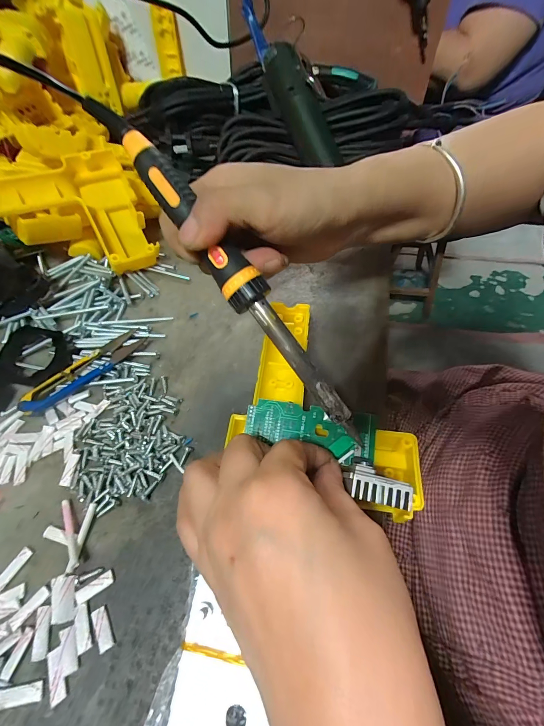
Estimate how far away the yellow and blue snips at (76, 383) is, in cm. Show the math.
Edge pixels: (26, 413), (143, 338)
True span: about 11.1 cm
Span in pixels = sqrt((143 - 26)^2 + (413 - 338)^2) = 139 px
Focal length: about 320 px
Depth = focal length * true span / span in pixels = 320 * 11.1 / 139 = 25.6 cm
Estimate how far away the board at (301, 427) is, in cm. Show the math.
Edge pixels: (245, 420), (374, 444)
True span: about 8.2 cm
Span in pixels = sqrt((374 - 245)^2 + (444 - 420)^2) = 131 px
Depth = focal length * true span / span in pixels = 320 * 8.2 / 131 = 20.0 cm
